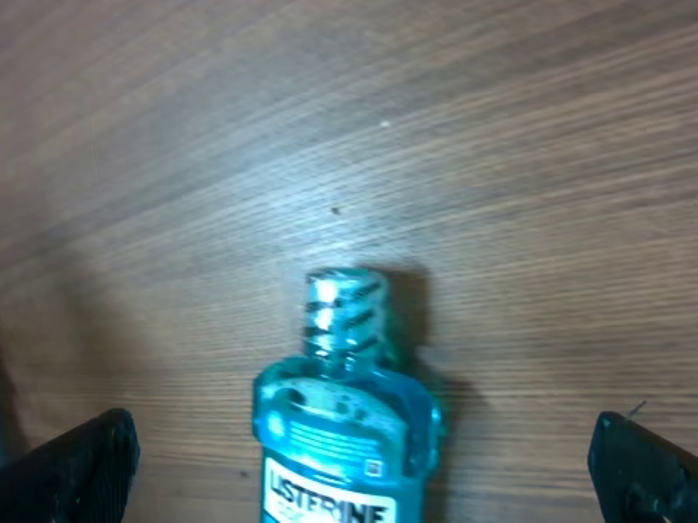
The estimated depth of the surface at x=183, y=135 from the camera is 10in.
In this image, the depth of the surface at x=567, y=209 is roughly 6in.
Taking depth into account, the surface at x=37, y=324 and the surface at x=653, y=63 are 15in apart.
In the comparison between the surface at x=37, y=324 and the surface at x=653, y=63, the closer to the camera is the surface at x=653, y=63.
From the viewpoint of this photo, the surface at x=13, y=343 is 13in away.
